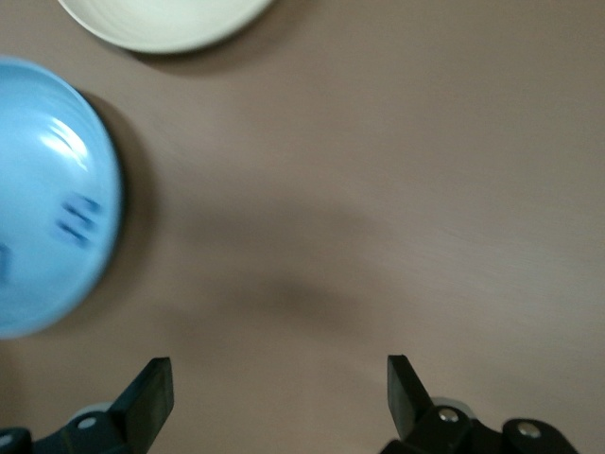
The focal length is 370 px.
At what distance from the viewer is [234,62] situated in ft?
0.858

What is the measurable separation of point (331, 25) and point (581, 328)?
0.255 meters

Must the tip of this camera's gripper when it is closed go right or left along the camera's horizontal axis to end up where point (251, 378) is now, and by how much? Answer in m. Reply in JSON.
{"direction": "left", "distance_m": 0.026}

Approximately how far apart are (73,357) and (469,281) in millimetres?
292

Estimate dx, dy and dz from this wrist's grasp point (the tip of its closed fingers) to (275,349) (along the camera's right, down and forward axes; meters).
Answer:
(-0.009, 0.024, 0.088)

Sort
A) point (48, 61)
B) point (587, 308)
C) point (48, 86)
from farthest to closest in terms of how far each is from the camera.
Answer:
point (48, 61) > point (48, 86) > point (587, 308)

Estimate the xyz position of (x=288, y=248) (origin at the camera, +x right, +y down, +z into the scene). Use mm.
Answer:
(-11, 14, 252)

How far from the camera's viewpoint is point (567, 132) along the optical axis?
0.746 ft

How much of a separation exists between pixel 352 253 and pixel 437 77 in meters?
0.129

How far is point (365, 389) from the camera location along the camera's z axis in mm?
242

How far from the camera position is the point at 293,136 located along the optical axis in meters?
0.254

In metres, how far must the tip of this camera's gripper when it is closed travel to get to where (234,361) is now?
0.106

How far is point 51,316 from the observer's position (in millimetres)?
261

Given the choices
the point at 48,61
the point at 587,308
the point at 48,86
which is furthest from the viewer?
the point at 48,61

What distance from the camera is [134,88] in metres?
0.273

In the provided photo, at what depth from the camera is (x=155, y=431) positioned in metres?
0.132

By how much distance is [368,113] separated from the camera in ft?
0.808

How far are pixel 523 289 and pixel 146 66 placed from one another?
12.03 inches

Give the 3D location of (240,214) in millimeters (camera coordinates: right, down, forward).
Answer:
(-45, -10, 258)

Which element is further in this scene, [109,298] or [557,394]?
[109,298]

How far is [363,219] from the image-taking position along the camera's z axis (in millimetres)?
245

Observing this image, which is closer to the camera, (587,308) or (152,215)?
(587,308)

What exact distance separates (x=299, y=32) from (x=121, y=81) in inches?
5.47

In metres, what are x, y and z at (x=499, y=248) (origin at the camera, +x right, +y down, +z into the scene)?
(0.124, 0.013, 0.232)

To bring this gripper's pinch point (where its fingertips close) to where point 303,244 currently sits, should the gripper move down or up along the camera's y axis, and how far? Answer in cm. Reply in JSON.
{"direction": "up", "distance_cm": 4.9}

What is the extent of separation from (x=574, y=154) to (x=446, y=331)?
0.449ft

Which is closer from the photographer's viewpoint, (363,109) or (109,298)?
(363,109)
